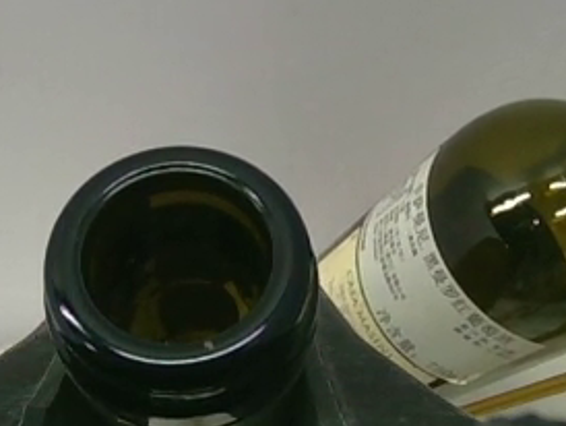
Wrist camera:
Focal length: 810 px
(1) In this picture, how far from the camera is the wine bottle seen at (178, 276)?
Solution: The depth is 118 mm.
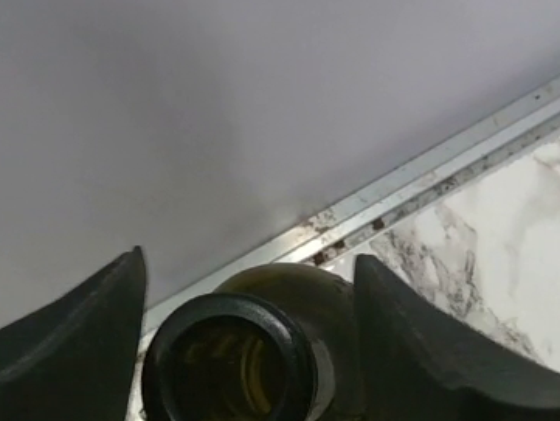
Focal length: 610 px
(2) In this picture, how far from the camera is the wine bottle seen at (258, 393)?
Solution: The depth is 109 mm.
